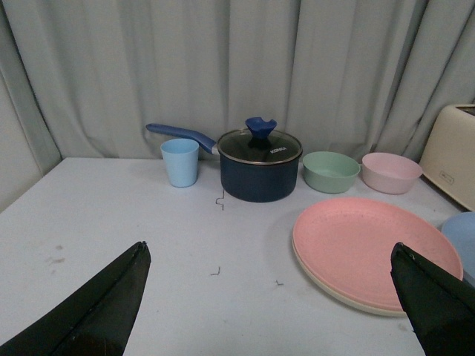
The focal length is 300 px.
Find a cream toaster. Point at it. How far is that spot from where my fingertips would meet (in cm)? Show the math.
Where the fingertips would meet: pixel (263, 244), depth ≈ 10.2 cm
Cream toaster: pixel (447, 161), depth ≈ 59.5 cm
Forward = object depth - fingertip depth = 59.5 - 10.2 = 49.3 cm
Right of the fingertips ≈ 41.8 cm
Down from the fingertips ≈ -6.4 cm
Distance = sqrt(forward^2 + right^2 + down^2) = sqrt(49.3^2 + 41.8^2 + (-6.4)^2) = 65.0 cm
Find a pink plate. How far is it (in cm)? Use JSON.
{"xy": [345, 236], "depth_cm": 47.9}
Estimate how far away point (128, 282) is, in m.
0.09
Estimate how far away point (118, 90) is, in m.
0.60
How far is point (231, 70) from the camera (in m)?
0.58
